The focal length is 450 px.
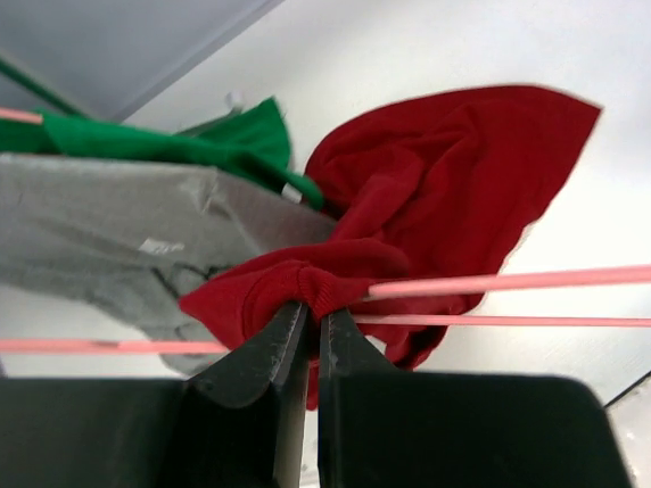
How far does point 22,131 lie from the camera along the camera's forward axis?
13.06 inches

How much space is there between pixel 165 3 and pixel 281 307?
0.638m

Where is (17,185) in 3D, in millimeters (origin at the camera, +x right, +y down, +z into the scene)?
(-215, -41, 311)

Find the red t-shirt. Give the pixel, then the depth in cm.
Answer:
[461,165], 54.8 cm

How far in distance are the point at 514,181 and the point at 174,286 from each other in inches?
17.32

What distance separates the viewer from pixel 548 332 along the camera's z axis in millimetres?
508

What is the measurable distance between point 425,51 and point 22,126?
50.2 cm

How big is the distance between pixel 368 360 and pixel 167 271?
507mm

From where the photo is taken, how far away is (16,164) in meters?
0.285

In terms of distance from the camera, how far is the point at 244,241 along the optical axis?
408 mm

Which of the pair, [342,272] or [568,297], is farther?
[568,297]

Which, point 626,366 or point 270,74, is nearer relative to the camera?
point 626,366

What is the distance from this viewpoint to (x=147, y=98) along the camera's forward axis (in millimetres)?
698

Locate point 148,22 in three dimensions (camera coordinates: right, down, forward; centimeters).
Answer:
(-24.8, -31.1, 62.7)

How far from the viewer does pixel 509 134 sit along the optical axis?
0.563 metres

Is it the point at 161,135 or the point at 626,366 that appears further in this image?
the point at 626,366

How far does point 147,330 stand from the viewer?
58.6 cm

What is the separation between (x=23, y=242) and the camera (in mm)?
438
